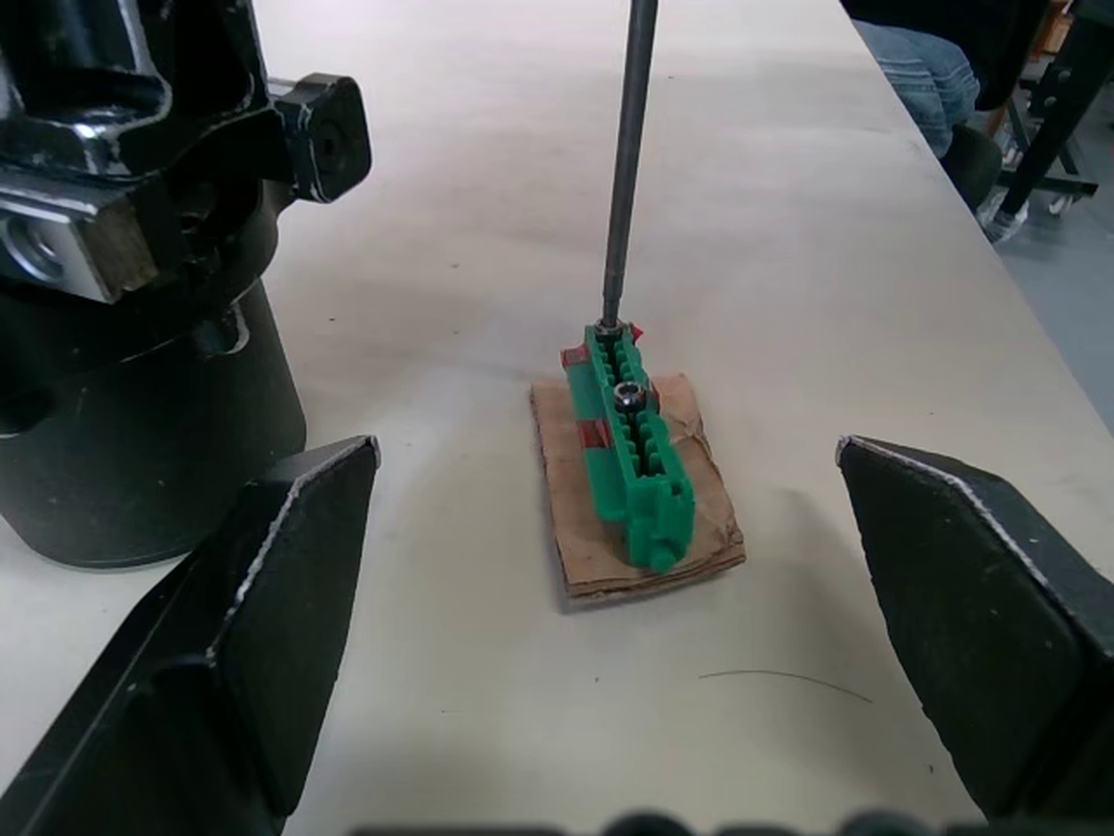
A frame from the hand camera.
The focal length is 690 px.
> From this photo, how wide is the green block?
13 mm
